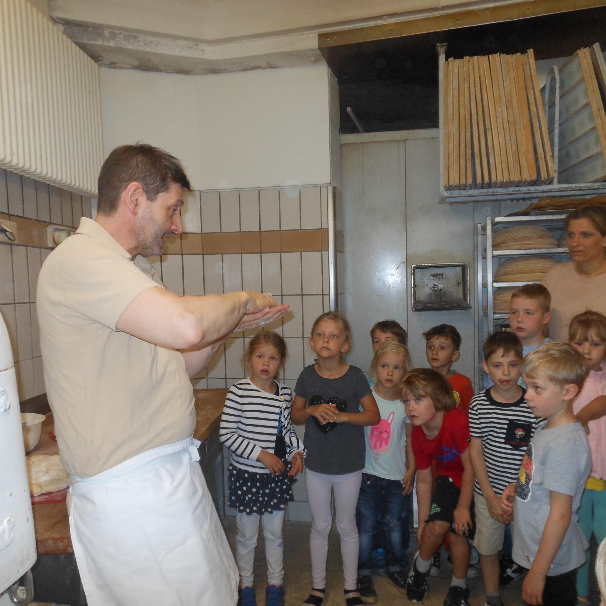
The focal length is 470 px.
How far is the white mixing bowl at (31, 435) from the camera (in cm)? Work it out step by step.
Endpoints: (24, 412), (28, 451)
True size ≈ 15.5 cm
Size in the image = √((28 - 24)² + (451 - 412)²) = 39 px
Distance = focal length × true size / size in the image = 470 × 15.5 / 39 = 186.8 cm
